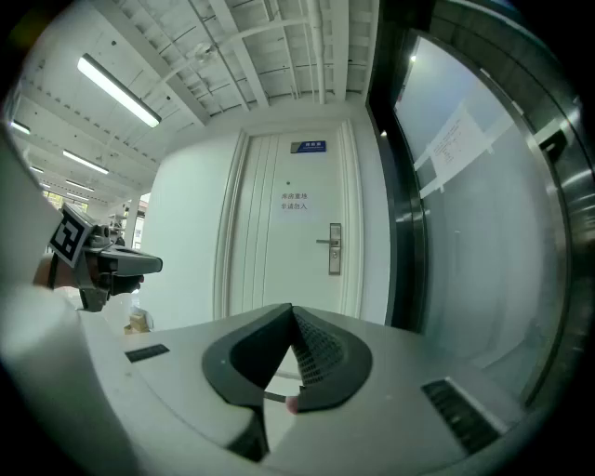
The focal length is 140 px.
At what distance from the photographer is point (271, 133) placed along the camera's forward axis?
113.4 centimetres

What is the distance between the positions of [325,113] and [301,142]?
0.429 metres

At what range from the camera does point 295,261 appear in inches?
36.55

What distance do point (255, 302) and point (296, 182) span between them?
930 millimetres

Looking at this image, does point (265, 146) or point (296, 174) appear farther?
point (265, 146)

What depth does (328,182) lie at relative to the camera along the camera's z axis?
98.4 cm

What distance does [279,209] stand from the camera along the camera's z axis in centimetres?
100.7

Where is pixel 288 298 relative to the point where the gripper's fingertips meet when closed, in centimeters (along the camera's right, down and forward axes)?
(-4.6, 36.6, 78.7)

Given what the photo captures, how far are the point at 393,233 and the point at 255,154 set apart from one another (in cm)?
127.3

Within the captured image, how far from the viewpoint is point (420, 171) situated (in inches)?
25.18

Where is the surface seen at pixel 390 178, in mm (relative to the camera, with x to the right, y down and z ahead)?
(654, -405, 826)

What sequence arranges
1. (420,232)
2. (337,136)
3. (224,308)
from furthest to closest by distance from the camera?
(337,136), (224,308), (420,232)

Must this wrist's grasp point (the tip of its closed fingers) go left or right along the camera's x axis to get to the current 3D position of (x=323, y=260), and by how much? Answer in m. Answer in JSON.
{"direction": "right", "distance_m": 0.186}

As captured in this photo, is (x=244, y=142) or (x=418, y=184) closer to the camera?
(x=418, y=184)

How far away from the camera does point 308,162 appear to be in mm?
1039

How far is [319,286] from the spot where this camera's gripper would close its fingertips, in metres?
0.833

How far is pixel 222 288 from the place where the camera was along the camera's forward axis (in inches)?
37.12

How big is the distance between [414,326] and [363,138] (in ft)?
4.617

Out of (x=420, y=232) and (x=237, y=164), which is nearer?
(x=420, y=232)

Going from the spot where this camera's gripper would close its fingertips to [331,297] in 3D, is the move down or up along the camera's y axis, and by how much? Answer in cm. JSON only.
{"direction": "down", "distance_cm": 34.0}

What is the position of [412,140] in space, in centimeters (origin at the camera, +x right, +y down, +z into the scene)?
(76.2, -63.0, 65.9)

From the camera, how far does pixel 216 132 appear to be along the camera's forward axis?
4.096ft

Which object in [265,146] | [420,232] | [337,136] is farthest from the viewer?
[265,146]

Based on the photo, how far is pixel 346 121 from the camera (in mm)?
1007

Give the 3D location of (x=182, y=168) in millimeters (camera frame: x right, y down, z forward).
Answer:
(-1283, -763, 1234)

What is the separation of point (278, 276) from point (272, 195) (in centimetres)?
59.5

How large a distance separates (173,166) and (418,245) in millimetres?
2480
